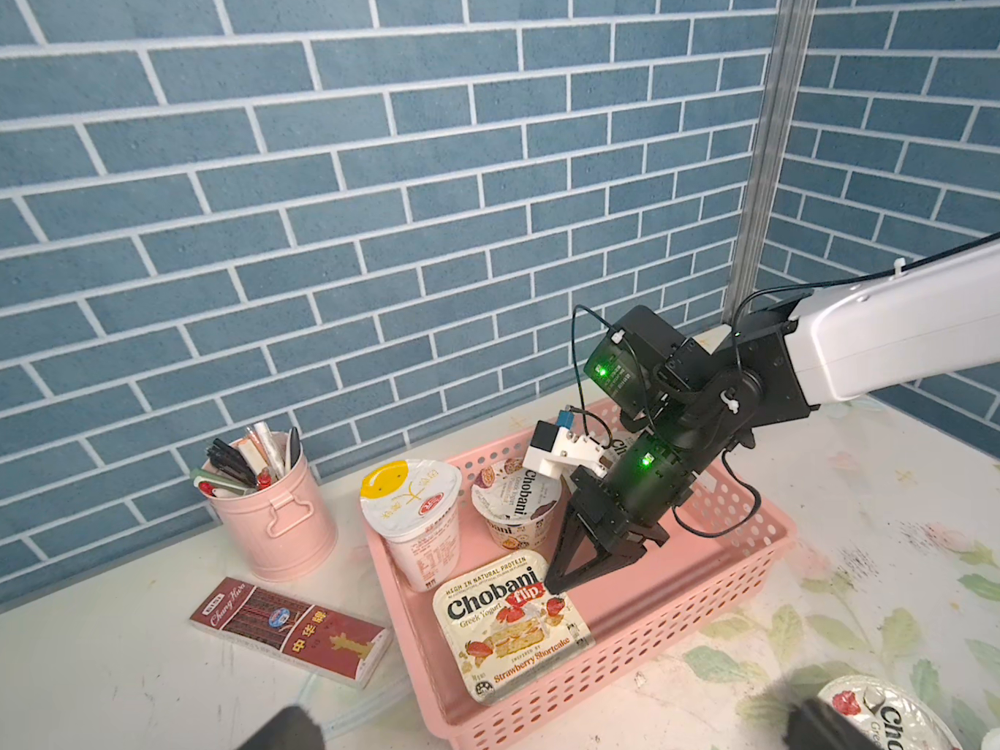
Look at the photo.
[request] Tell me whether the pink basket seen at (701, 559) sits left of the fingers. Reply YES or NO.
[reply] NO
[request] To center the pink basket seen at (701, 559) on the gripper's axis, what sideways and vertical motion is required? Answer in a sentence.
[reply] The alignment correction needed for the pink basket seen at (701, 559) in the end effector's frame is 15.5 centimetres right and 25.2 centimetres down.
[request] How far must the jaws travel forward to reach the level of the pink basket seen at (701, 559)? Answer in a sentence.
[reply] In the pointing direction, the distance still to close between the jaws and the pink basket seen at (701, 559) is 33.3 centimetres.
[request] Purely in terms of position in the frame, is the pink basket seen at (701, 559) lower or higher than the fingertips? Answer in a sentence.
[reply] In the frame, the pink basket seen at (701, 559) appears higher than the fingertips.
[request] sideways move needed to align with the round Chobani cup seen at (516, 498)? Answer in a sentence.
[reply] The lateral move that lines the hand up with the round Chobani cup seen at (516, 498) is 3.6 centimetres left.
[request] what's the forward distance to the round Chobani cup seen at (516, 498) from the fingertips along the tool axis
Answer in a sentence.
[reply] Depth-wise, along the approach, the round Chobani cup seen at (516, 498) lies in front of the fingers by 35.9 centimetres.
